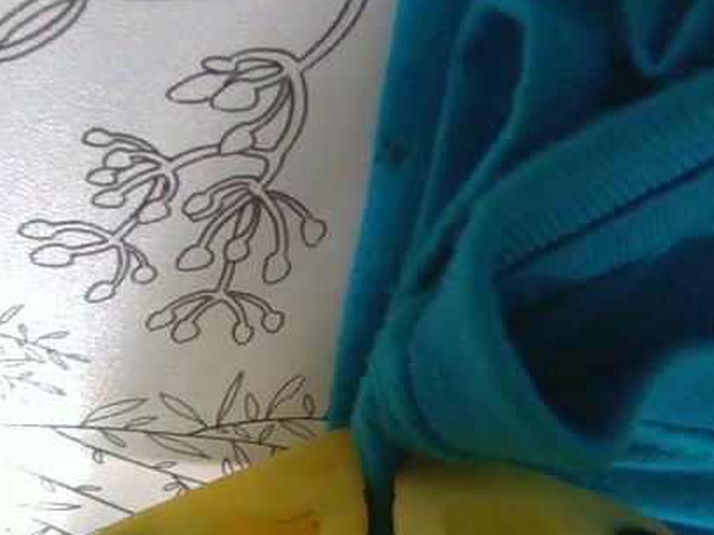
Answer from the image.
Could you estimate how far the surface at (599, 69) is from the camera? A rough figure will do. 6 centimetres
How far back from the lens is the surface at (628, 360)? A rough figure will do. 8 centimetres
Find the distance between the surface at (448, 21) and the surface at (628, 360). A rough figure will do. 4 centimetres
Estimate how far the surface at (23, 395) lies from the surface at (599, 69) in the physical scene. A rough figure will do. 8 centimetres
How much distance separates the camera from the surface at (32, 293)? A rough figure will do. 8 centimetres
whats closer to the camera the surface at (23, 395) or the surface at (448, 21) the surface at (448, 21)
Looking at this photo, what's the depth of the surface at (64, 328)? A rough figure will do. 8 centimetres
